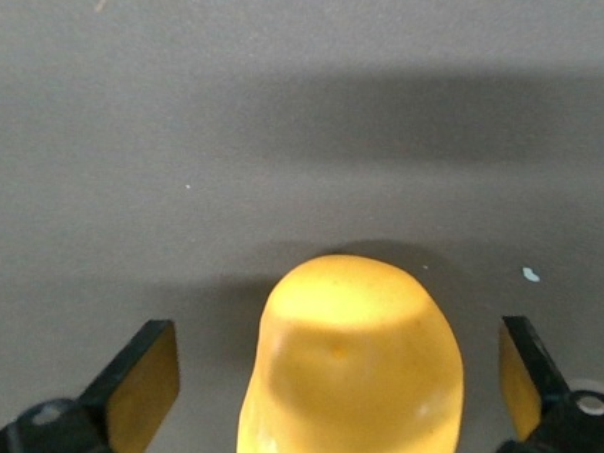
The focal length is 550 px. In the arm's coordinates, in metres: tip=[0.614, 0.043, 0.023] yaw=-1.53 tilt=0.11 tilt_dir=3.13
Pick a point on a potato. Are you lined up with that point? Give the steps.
Potato: pixel (351, 371)
Going straight down, the gripper lands at: (340, 354)
Error right in the picture ≈ 0.004 m
Error up in the picture ≈ 0.005 m, after correcting for the viewing angle (in raw pixels, the point is below the landing spot)
Picture right, in the arm's axes = (cos(yaw), sin(yaw)) = (cos(-1.53), sin(-1.53)) = (0.041, -0.999)
Picture up, in the arm's axes = (-sin(yaw), cos(yaw)) = (0.999, 0.041)
Move = error right * picture right + error up * picture up = 0.004 * (0.041, -0.999) + 0.005 * (0.999, 0.041) = (0.005, -0.004) m
New position = tip + move = (0.614, 0.043) + (0.005, -0.004) = (0.619, 0.039) m
Length of the move = sqrt(0.005^2 + (-0.004)^2) = 0.006 m
Lined up (within 0.02 m)? 0.006 < 0.02, so yes
